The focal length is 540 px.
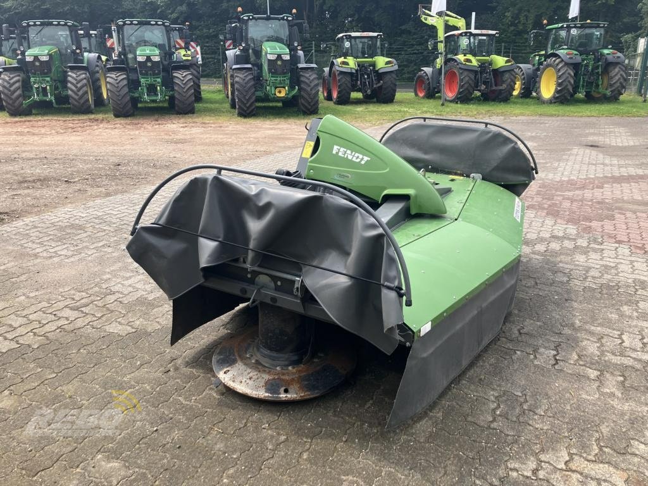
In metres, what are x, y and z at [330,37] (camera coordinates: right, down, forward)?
(0.44, -13.59, 35.50)

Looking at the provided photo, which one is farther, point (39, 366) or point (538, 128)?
point (538, 128)

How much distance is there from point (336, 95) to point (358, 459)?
55.4ft

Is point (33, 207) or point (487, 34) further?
point (487, 34)

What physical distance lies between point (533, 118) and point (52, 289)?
14.8 metres

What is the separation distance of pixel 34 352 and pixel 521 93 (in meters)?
20.1

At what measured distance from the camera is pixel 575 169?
30.7 feet

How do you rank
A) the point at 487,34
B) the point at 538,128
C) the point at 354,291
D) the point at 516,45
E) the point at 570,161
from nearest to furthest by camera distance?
the point at 354,291 < the point at 570,161 < the point at 538,128 < the point at 487,34 < the point at 516,45

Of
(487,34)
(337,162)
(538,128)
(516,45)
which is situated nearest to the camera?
(337,162)

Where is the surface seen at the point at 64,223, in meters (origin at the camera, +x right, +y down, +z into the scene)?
(-2.97, -0.22, 6.16)

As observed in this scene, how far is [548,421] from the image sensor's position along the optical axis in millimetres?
2809

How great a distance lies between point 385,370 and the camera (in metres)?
3.24

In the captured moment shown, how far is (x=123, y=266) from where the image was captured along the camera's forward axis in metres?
4.90

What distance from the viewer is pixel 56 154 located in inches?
412

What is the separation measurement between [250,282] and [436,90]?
19.6m

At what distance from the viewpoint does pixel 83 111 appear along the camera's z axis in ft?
51.8

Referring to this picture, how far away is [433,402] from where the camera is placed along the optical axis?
116 inches

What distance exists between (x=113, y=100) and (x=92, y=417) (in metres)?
13.5

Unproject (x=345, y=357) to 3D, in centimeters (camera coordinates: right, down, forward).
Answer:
(13, 69, 324)

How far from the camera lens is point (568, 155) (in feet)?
35.1

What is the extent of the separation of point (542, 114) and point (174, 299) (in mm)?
15869

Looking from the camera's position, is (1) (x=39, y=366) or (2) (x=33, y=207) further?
(2) (x=33, y=207)

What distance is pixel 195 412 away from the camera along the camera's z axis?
9.37 ft
